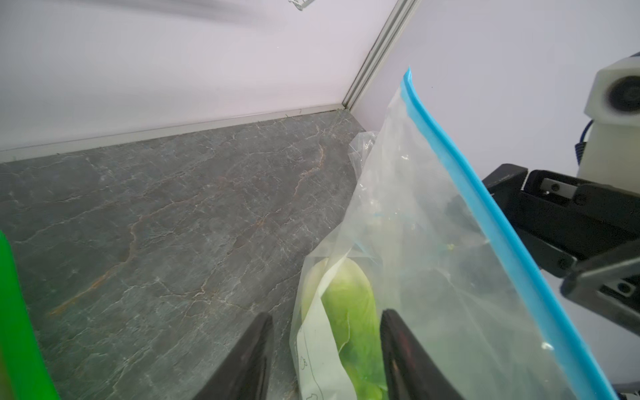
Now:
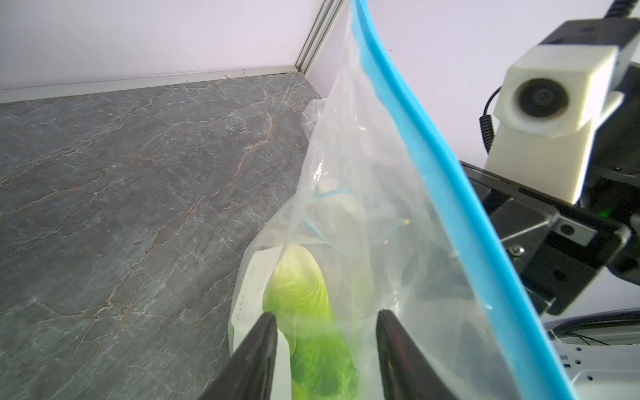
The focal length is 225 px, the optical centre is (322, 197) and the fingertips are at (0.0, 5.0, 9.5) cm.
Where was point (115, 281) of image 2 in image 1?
[207, 273]
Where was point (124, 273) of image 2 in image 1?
[213, 268]
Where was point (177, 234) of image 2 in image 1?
[249, 242]
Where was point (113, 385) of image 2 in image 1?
[203, 354]
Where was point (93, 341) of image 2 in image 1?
[192, 317]
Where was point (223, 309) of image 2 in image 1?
[283, 308]
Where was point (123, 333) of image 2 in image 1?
[211, 315]
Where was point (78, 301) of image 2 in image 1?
[183, 285]
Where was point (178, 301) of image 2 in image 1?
[249, 296]
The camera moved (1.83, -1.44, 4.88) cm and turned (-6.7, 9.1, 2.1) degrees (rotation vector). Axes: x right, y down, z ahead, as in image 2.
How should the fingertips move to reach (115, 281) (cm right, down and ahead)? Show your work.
In image 1: (207, 273)
Lens distortion: small
Without the rotation = (207, 273) rotated by (6.7, -9.1, -2.1) degrees = (165, 256)
Parallax in x = 165 - 115 = 50 px
Pixels from centre = 165 - 322 = -157 px
Depth = (focal length × move right - pixels from centre × move ahead) / parallax = (225 × 1.83 - (-157) × 4.88) / 50 = (411.75 - (-766.16)) / 50 = 1177.91 / 50 = 23.6 cm
Right of the camera ≈ -21.8 cm
Down from the camera ≈ 8.3 cm
Offset = (right, down, depth) - fingertips = (-21.8, 8.3, 23.6) - (0.0, 5.0, 9.5) = (-21.8, 3.3, 14.1) cm
Between the fingers? no
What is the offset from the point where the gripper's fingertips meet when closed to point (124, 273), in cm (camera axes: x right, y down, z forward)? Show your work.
In image 1: (213, 268)
Lens distortion: small
Without the rotation = (213, 268) rotated by (6.7, -9.1, -2.1) degrees = (172, 250)
Parallax in x = 172 - 124 = 48 px
Pixels from centre = 172 - 322 = -150 px
Depth = (focal length × move right - pixels from centre × move ahead) / parallax = (225 × 1.83 - (-150) × 4.88) / 48 = (411.75 - (-732)) / 48 = 1143.75 / 48 = 23.8 cm
Right of the camera ≈ -21.1 cm
Down from the camera ≈ 7.6 cm
Offset = (right, down, depth) - fingertips = (-21.1, 7.6, 23.8) - (0.0, 5.0, 9.5) = (-21.1, 2.6, 14.3) cm
Between the fingers? no
